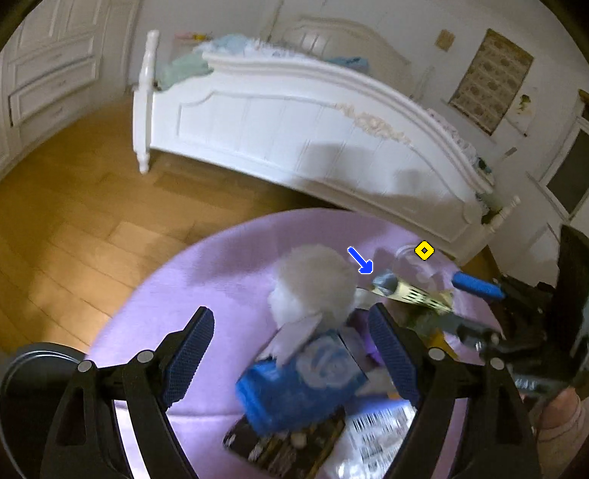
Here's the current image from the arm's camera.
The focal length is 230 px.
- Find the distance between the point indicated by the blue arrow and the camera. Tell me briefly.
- Somewhere near 9.6 inches.
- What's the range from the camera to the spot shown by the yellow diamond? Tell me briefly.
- About 12.1 inches.
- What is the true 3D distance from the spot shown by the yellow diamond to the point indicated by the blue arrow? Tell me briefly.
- Estimated: 5.1 inches.
